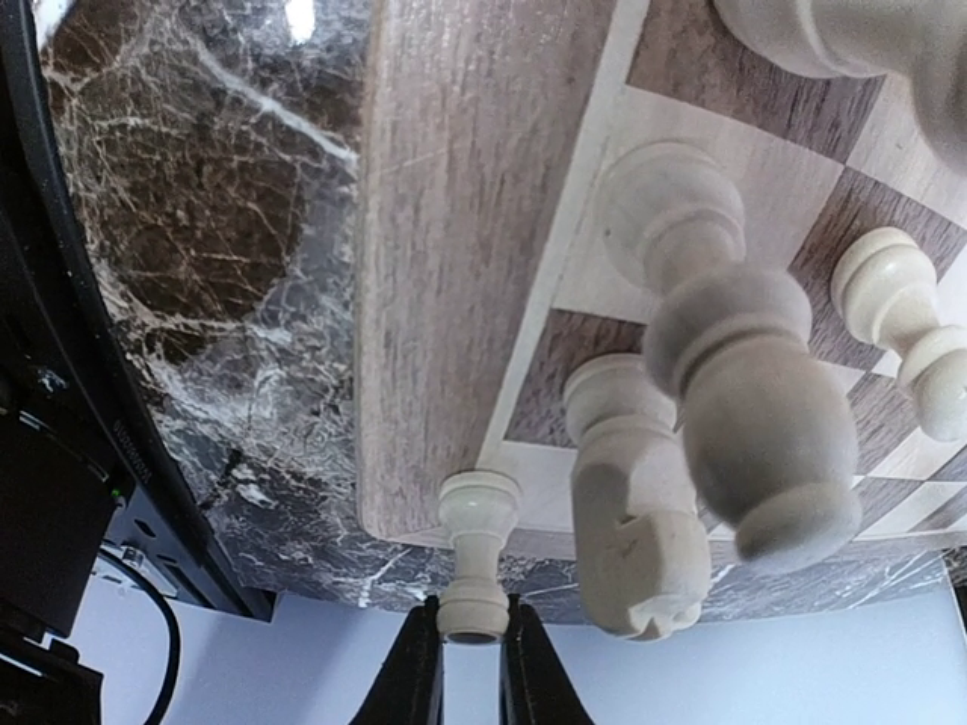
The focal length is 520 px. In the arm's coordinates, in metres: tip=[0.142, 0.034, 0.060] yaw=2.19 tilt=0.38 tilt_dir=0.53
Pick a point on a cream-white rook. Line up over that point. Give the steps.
Cream-white rook: at (771, 431)
Spot straight below the gripper: (475, 514)
Error right in the image ≈ 0.019 m
Error up in the image ≈ 0.080 m
Image right, in the arm's axes = (cos(yaw), sin(yaw)) = (cos(2.19), sin(2.19)) = (-0.580, 0.814)
Image up, in the arm's axes = (-sin(yaw), cos(yaw)) = (-0.814, -0.580)
Move = error right * image right + error up * image up = 0.019 * (-0.580, 0.814) + 0.080 * (-0.814, -0.580) = (-0.076, -0.031) m
Target = tip + move = (0.142, 0.034) + (-0.076, -0.031) = (0.066, 0.003) m
Length of the move = sqrt((-0.076)^2 + (-0.031)^2) = 0.082 m
Lined up before moving (within 0.02 m)? 0.082 >= 0.02, so no
